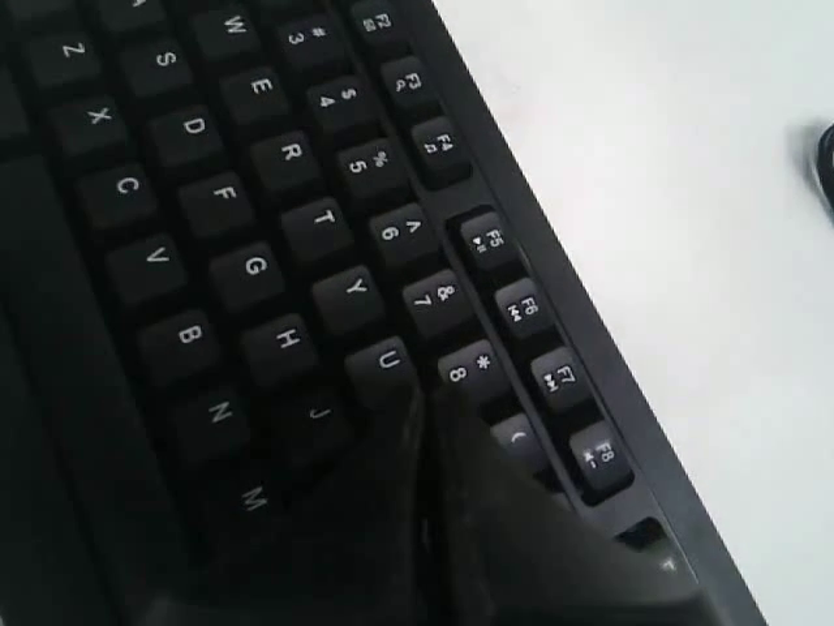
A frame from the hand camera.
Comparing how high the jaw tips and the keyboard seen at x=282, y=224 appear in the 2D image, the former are lower.
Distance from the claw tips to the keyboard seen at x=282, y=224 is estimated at 6.5 cm.
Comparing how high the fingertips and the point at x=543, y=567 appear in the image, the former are higher.
